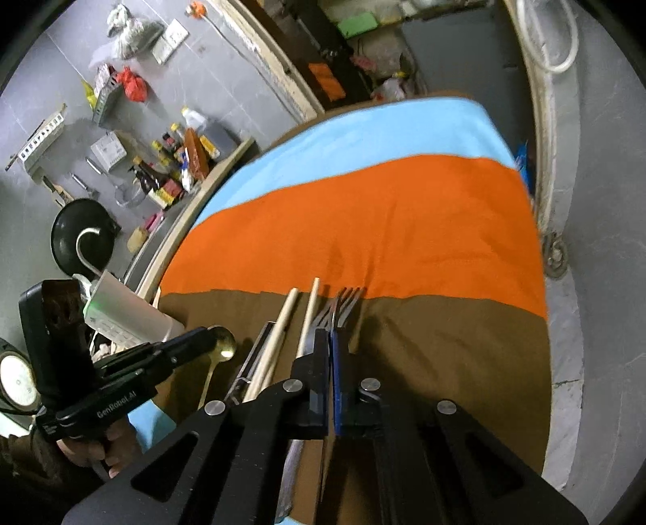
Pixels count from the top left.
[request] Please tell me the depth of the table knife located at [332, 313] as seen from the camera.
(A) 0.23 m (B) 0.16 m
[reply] (B) 0.16 m
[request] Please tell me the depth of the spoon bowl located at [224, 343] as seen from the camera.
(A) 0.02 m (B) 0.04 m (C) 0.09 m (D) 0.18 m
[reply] (D) 0.18 m
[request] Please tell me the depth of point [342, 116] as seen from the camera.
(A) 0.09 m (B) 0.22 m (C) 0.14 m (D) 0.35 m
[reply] (D) 0.35 m
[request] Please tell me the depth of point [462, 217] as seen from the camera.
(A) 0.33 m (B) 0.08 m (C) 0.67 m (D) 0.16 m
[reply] (D) 0.16 m
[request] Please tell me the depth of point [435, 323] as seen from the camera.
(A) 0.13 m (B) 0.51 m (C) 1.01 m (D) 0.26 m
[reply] (A) 0.13 m
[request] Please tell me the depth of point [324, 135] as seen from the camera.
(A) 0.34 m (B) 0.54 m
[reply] (A) 0.34 m
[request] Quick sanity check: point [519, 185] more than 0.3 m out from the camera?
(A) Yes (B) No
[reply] (B) No
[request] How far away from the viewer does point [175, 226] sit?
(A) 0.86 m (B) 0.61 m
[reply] (B) 0.61 m
